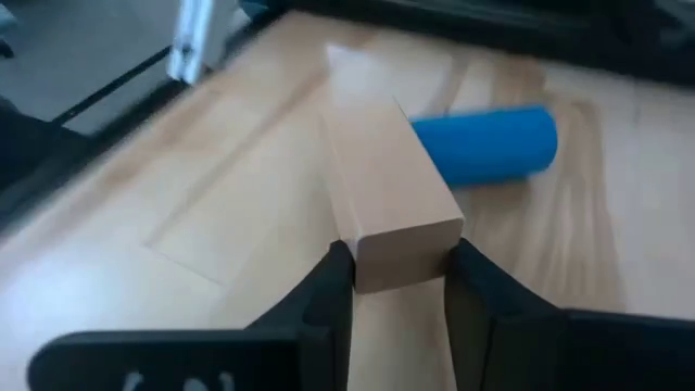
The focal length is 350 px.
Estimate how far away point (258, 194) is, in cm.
14.9
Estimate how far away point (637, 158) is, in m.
0.155
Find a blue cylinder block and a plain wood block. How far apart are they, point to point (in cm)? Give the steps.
Blue cylinder block: at (484, 141), depth ~ 12.5 cm
Plain wood block: at (379, 196), depth ~ 9.3 cm
Gap in the image plane ~ 4.4 cm
Depth gap = 12.5 - 9.3 = 3.2 cm
Straight-line distance = sqrt(gap in the image plane**2 + depth gap**2) = sqrt(4.4**2 + 3.2**2) = 5.4 cm
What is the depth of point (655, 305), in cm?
11.4
